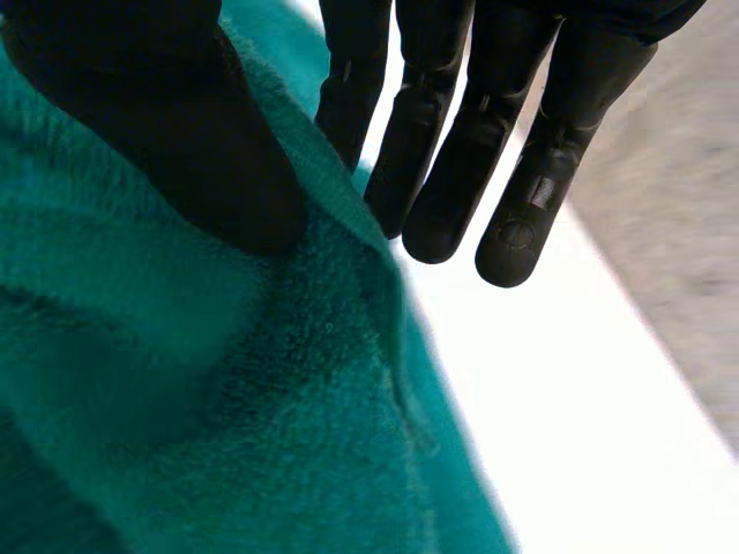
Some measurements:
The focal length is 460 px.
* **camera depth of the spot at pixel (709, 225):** 467 mm
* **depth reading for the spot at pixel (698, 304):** 475 mm
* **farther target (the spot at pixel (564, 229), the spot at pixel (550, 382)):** The spot at pixel (564, 229)
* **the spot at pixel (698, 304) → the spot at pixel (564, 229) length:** 155 mm
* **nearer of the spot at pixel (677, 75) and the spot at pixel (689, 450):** The spot at pixel (689, 450)
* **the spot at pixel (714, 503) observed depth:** 375 mm
